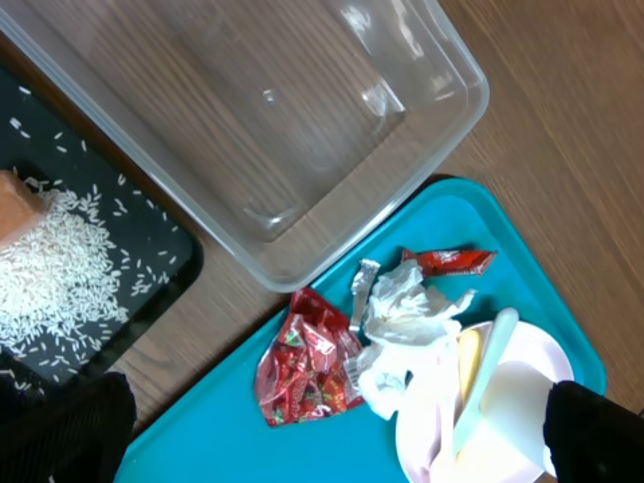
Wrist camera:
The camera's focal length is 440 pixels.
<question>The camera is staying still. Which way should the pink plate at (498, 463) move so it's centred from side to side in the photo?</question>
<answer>left</answer>
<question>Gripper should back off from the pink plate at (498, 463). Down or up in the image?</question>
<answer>up</answer>
